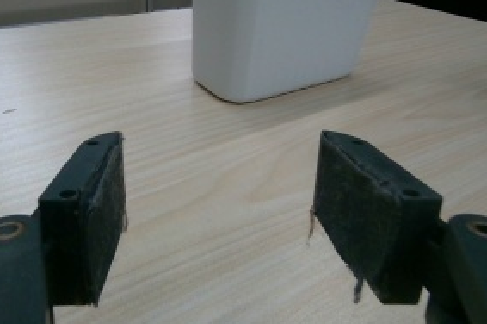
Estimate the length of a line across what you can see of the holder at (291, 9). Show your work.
Physical span ≈ 14.2 cm
Opposite edges: (193, 13), (370, 13)
Apparent span = 370 - 193 = 177 px
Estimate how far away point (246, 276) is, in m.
0.154
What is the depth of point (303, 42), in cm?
27.5
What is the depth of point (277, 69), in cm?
27.6
